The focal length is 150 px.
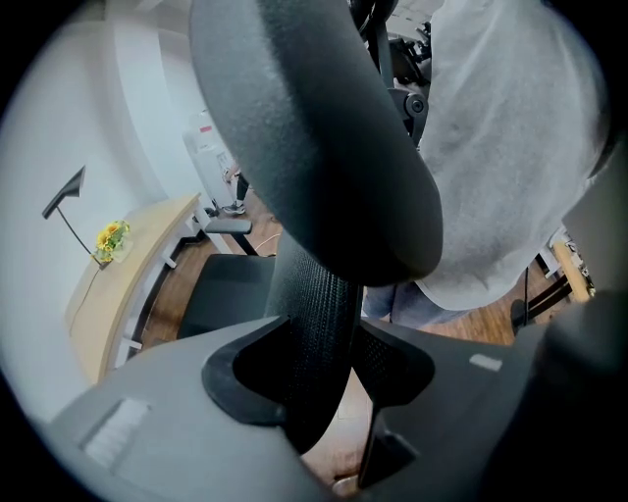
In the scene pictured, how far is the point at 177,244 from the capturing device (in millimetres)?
1333

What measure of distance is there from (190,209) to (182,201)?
10.1 cm

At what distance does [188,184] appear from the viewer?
1246 millimetres

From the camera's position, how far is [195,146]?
1.261 m

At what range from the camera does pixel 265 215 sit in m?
1.670

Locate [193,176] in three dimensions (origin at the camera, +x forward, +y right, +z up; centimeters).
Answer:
(129.9, -136.3, 79.7)

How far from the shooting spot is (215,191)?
1.651 metres

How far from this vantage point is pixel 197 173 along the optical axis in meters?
1.379

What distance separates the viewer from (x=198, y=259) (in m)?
1.292

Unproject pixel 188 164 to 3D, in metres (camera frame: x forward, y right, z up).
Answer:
(1.192, -1.370, 0.909)

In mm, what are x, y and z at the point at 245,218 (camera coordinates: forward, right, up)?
(1669, -831, 355)

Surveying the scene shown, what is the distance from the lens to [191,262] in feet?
4.160

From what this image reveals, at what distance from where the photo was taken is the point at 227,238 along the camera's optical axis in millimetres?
1449
